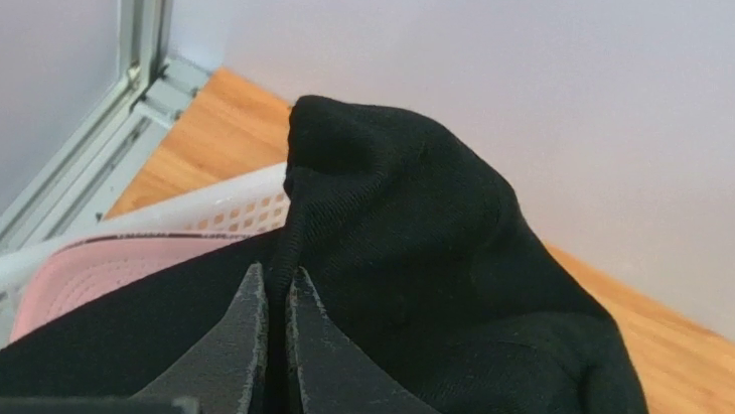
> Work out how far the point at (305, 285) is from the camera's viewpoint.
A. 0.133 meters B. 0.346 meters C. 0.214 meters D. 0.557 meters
A
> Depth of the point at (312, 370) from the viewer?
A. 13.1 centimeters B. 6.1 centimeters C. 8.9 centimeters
C
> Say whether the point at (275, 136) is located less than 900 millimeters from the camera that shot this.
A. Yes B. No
A
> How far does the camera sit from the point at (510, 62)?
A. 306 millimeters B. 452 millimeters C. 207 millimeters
B
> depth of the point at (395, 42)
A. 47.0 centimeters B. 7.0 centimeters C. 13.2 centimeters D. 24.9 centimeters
A
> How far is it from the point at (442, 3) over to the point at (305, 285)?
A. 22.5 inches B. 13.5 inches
B
